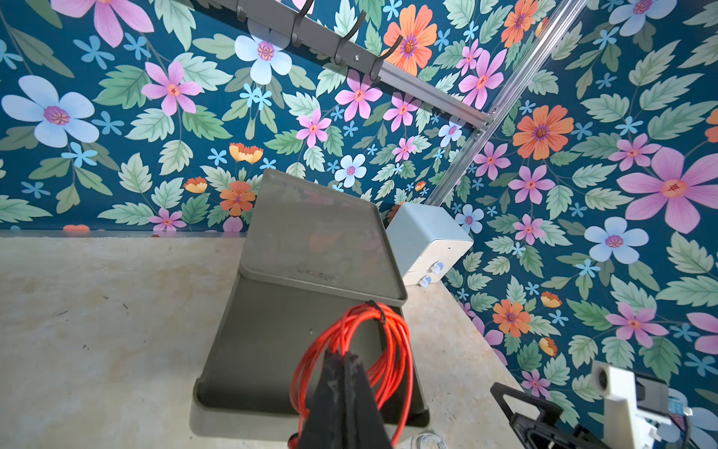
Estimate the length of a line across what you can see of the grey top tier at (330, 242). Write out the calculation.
Physical span ≈ 19.8 cm
Edges: (252, 221), (394, 260)
Span in pixels = √((394 - 252)² + (260 - 221)²) = 147 px
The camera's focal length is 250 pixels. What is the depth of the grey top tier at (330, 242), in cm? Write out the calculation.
Depth = focal length · physical span / span in pixels = 250 · 19.8 / 147 = 33.7 cm
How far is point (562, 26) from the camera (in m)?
0.577
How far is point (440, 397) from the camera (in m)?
0.486
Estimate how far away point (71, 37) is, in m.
0.303
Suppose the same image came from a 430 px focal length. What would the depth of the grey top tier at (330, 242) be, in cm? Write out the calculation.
Depth = focal length · physical span / span in pixels = 430 · 19.8 / 147 = 57.9 cm
